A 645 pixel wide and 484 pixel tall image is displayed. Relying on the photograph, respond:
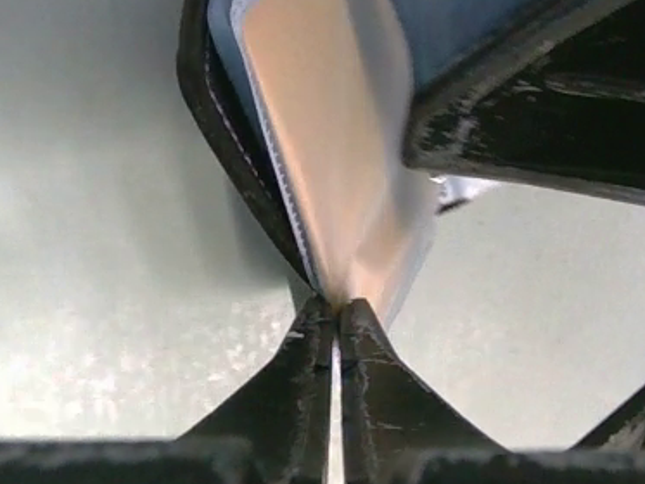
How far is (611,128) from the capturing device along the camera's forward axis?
16.2 centimetres

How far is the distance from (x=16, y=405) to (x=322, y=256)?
7.0cm

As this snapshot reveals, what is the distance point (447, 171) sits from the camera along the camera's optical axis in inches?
6.47

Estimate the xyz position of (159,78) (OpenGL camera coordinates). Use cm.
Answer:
(-3.1, 3.2, -14.4)

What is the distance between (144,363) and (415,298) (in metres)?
0.099

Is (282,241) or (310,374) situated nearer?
(310,374)

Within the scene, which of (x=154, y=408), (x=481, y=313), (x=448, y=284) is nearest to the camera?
(x=154, y=408)

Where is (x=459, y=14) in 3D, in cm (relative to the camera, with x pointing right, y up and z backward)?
(3.2, 5.3, -16.9)

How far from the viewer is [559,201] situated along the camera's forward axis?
0.930ft

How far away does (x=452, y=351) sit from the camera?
0.274 meters

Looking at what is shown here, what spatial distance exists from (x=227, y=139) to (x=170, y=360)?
58 millimetres

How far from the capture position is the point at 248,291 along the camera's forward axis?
0.185 meters

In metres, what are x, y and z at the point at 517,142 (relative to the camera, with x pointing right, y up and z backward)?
(0.043, 0.022, -0.162)

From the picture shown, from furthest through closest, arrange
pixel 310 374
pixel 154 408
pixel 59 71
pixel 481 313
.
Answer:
pixel 481 313
pixel 154 408
pixel 59 71
pixel 310 374

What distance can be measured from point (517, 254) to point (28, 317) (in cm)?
18.5

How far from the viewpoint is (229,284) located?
0.180 meters

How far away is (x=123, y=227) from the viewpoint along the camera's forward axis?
152mm

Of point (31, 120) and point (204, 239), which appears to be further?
point (204, 239)

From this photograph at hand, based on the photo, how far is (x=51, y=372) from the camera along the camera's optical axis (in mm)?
155

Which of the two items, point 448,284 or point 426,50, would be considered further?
point 448,284

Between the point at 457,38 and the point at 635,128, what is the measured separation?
4.5 centimetres

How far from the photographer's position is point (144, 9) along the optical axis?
0.135m

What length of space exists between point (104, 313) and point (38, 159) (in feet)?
0.127
